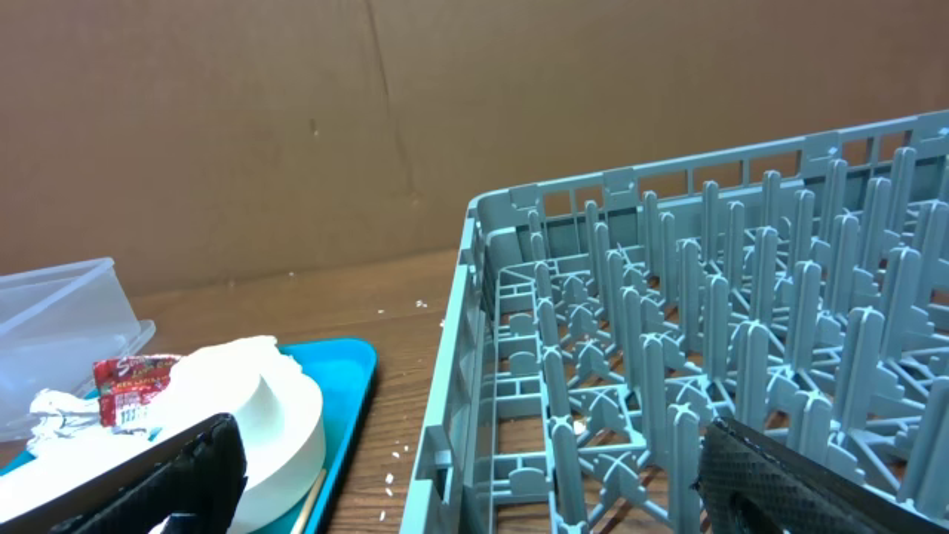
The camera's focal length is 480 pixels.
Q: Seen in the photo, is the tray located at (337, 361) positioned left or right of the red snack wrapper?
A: right
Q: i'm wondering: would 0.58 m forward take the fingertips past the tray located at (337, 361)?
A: yes
